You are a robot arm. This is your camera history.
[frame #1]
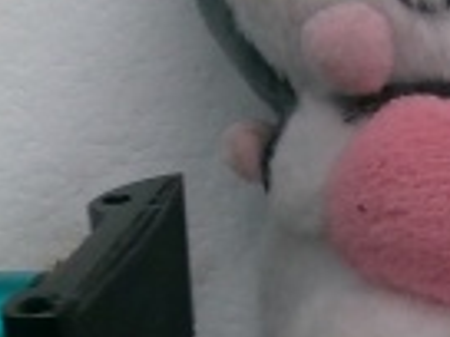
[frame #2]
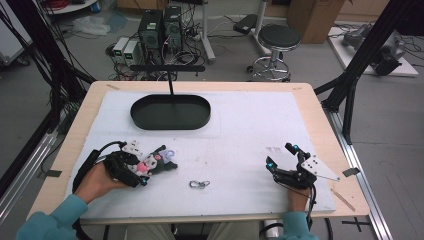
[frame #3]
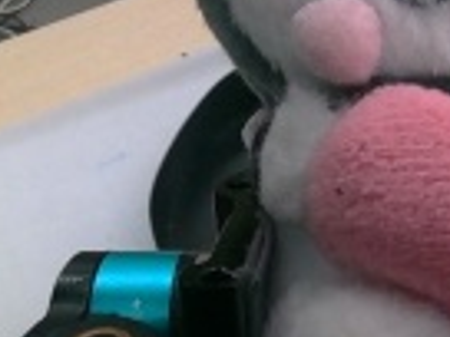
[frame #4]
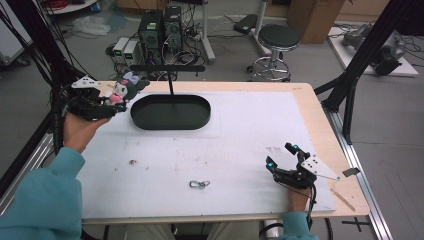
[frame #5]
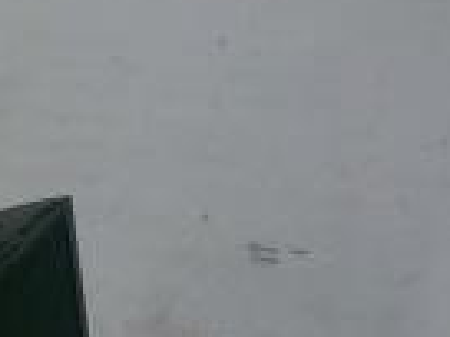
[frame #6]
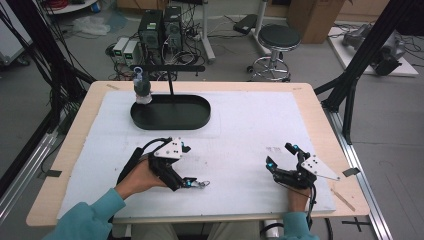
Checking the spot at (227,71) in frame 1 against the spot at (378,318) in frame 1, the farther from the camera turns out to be the spot at (227,71) in frame 1.
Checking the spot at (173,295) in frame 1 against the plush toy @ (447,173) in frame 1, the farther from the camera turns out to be the spot at (173,295) in frame 1.
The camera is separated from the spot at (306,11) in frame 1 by 7.8 centimetres.
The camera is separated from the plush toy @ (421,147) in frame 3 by 5.8 centimetres.
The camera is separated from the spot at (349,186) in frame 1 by 6.8 centimetres.
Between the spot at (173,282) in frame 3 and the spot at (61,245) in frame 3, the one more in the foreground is the spot at (173,282) in frame 3.
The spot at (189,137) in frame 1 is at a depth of 12.5 centimetres.
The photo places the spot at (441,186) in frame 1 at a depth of 6.4 centimetres.
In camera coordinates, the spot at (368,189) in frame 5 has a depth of 19.8 centimetres.
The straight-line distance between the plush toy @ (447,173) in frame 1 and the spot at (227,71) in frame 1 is 6.8 centimetres.
